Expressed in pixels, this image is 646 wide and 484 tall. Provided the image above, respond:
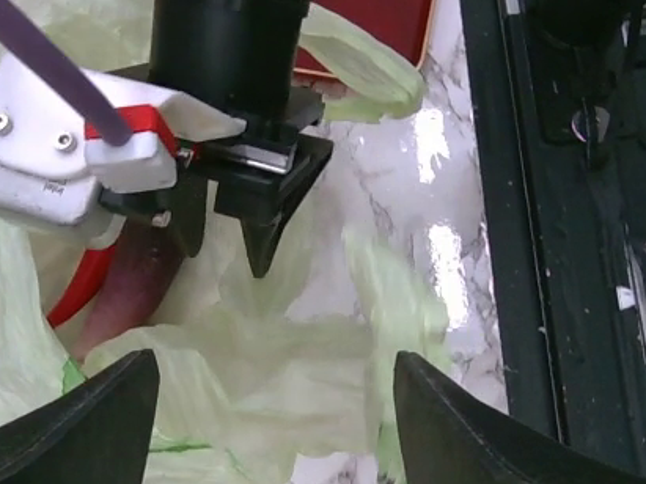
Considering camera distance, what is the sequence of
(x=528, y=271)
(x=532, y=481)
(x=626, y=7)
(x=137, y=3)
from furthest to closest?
1. (x=528, y=271)
2. (x=626, y=7)
3. (x=137, y=3)
4. (x=532, y=481)

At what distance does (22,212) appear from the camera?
0.530ft

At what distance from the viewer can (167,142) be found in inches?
6.58

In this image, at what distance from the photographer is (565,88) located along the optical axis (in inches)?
18.85

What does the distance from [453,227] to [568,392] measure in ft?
0.46

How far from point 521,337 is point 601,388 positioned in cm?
6.3

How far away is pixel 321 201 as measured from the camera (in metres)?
0.46

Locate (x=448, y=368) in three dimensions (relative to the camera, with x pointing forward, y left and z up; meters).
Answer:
(0.421, -0.086, -0.087)

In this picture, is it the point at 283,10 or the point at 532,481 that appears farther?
the point at 283,10

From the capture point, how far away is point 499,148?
47.8cm

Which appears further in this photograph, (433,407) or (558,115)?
(558,115)

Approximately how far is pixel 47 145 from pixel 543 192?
38.2cm

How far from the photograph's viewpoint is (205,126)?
0.644ft

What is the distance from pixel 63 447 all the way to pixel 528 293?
404 millimetres

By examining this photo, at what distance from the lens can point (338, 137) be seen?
470 mm

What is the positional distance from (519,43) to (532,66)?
0.02 metres

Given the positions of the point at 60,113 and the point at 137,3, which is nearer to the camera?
the point at 60,113

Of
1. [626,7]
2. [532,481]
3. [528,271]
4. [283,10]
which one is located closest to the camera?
[532,481]

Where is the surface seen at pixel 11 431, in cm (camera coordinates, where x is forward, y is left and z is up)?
(9.1, 4.8, -2.9)

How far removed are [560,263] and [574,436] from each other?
12.1cm

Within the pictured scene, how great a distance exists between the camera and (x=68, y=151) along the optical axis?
0.16 m

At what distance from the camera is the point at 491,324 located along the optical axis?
434 mm

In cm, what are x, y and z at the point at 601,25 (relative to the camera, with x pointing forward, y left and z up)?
(45.7, -19.7, 15.3)
